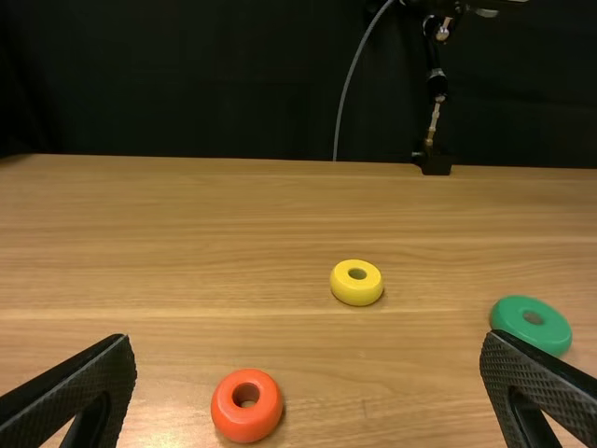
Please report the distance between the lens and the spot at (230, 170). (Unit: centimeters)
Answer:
56.0cm, roughly.
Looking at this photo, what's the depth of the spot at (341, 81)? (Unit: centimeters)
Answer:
65.3cm or so.
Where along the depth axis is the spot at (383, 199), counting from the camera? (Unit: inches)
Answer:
19.9in, roughly.
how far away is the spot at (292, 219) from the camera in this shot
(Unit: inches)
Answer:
About 17.4in from the camera.
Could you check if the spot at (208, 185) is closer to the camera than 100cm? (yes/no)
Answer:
Yes.
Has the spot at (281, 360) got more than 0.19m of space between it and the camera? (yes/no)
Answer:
Yes.
